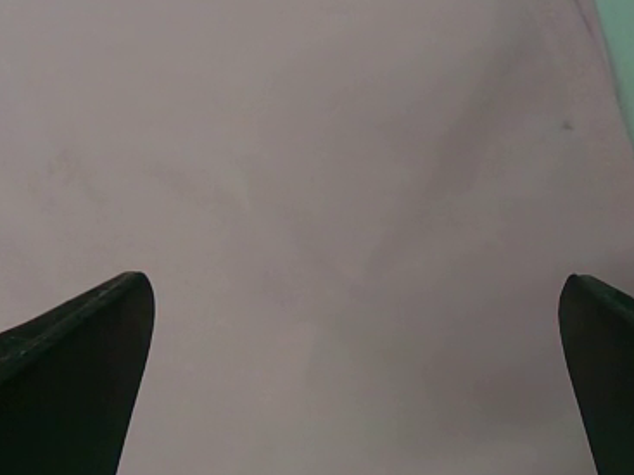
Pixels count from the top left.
> depth of the spot at (0,284) relative to the spot at (393,201), how much more
2.0 inches
> Which has more distance from the camera: the spot at (610,467) or the spot at (177,401)?
the spot at (177,401)
> How far from the camera would you say the spot at (253,429) is?
10.9 inches
> Quick sanity check: the spot at (450,30) more than 8.2 inches out from the camera? (yes/no)
yes
> please estimate depth for the spot at (311,291)
10.7 inches
